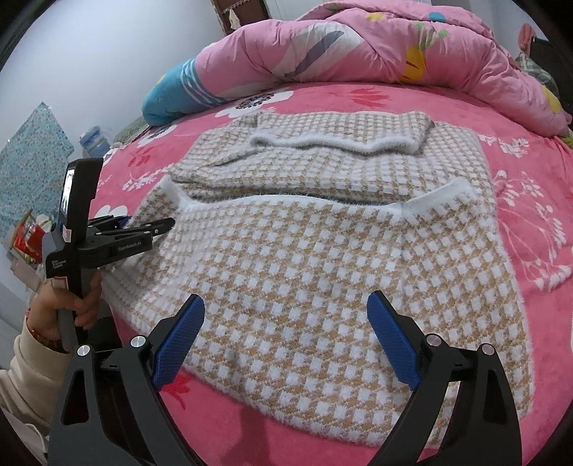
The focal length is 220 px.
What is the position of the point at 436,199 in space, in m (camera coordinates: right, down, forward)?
(0.121, -0.030, 0.144)

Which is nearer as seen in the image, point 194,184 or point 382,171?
point 382,171

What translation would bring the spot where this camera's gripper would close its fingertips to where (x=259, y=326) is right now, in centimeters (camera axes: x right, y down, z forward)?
(-1.7, 2.2, 0.6)

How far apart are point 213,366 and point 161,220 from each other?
7.42 inches

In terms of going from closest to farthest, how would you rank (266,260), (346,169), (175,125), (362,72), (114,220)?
(266,260)
(346,169)
(114,220)
(362,72)
(175,125)

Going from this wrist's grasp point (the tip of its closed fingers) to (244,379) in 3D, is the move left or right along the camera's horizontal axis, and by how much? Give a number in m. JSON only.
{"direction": "left", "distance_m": 0.026}

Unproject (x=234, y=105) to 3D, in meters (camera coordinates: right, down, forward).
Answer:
(-0.166, -0.439, 0.629)

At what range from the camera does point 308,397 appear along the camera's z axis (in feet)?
0.342

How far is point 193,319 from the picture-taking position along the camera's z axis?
0.097 metres

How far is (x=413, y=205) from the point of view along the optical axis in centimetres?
15.4

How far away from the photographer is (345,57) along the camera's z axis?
1.413 feet

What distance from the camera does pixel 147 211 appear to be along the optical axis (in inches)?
10.01

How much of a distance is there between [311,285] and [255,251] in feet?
0.164

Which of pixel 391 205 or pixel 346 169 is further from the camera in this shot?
pixel 346 169

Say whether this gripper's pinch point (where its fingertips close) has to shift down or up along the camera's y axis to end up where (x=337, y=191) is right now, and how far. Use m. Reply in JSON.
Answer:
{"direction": "up", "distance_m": 0.075}

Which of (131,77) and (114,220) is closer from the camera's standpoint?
(114,220)

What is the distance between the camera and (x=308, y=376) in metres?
0.114

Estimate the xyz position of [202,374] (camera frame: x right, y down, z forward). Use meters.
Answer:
(-0.056, 0.094, 0.123)

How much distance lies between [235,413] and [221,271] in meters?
0.111

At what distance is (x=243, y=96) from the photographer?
65.1 centimetres

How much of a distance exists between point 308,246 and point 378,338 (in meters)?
0.087

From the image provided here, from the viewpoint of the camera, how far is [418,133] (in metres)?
0.202

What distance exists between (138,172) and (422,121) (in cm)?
61.1

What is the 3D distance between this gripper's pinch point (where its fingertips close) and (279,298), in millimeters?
16

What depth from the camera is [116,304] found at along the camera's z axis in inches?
7.17

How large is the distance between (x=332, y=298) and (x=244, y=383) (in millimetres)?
81

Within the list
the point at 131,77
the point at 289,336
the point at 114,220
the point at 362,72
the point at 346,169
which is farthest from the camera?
the point at 131,77
